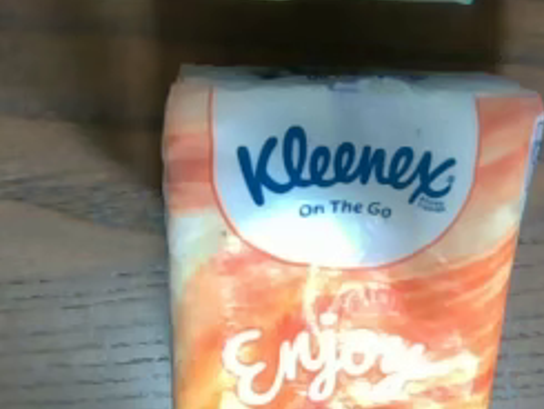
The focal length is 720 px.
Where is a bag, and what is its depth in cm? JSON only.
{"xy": [347, 178], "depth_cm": 9.9}
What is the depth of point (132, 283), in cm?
13.3
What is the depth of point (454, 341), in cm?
11.3
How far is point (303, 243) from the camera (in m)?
0.10
